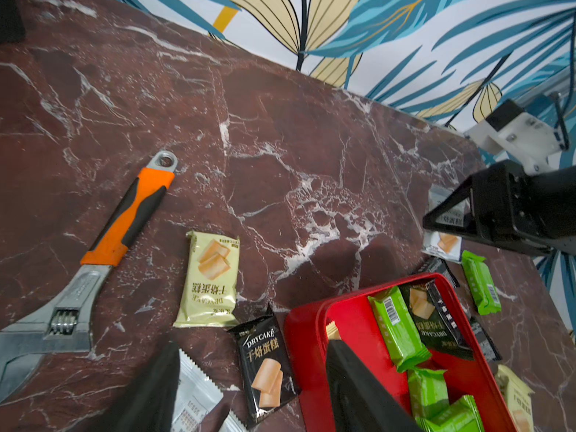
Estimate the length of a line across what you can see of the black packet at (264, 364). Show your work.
Actual size ~ 4.2 cm
Opposite edges: (241, 372), (288, 357)
Size in the image = sqrt((288 - 241)**2 + (372 - 357)**2) = 49 px
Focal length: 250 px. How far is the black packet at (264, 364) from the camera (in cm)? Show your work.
Distance from the camera = focal length * actual size / size in the image = 250 * 4.2 / 49 = 21.4 cm
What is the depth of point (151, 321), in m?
0.197
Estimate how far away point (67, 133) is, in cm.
22.7
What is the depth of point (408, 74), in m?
0.479
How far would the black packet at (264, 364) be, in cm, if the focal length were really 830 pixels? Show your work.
Distance from the camera = focal length * actual size / size in the image = 830 * 4.2 / 49 = 71.1 cm
